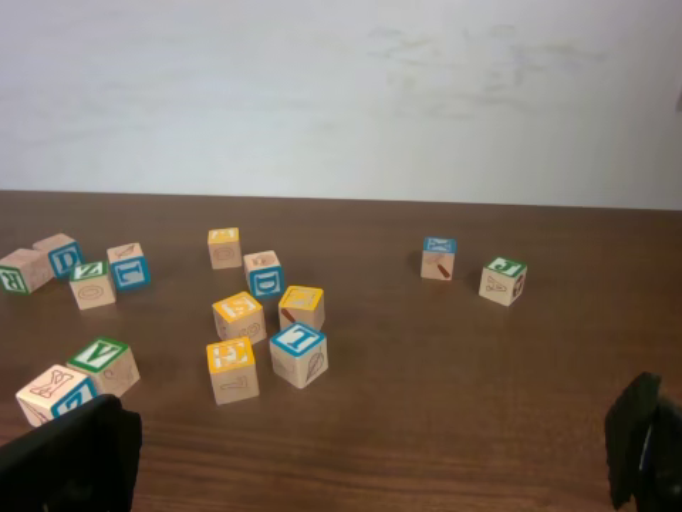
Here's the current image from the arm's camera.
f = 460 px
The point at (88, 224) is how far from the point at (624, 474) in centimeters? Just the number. 61.7
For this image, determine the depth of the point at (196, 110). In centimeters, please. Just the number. 59.3
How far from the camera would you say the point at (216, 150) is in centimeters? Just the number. 61.6
